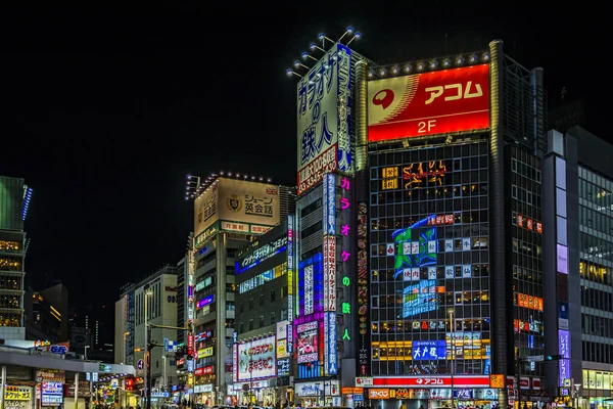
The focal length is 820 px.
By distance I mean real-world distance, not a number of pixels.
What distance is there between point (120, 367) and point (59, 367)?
18450 mm

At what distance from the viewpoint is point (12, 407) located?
46.5 meters

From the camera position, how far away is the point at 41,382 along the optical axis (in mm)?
49344

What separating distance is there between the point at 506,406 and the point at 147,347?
42.9m

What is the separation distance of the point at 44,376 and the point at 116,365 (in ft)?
61.5

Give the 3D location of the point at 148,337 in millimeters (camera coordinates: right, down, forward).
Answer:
(-9516, 8038, 49594)

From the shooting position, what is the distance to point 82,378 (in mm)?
67562

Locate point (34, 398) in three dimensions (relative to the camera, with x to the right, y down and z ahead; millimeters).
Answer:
(-16187, 11510, 48906)

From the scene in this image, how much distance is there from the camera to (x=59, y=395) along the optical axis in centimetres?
5022

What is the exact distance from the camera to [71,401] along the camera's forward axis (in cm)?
6281

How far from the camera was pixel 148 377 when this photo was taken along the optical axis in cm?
4809

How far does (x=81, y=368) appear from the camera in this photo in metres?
54.0

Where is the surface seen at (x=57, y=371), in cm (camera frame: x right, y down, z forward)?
(-1595, 1071, 5275)

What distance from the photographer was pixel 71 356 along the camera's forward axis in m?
72.2

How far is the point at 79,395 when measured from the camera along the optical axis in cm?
6725
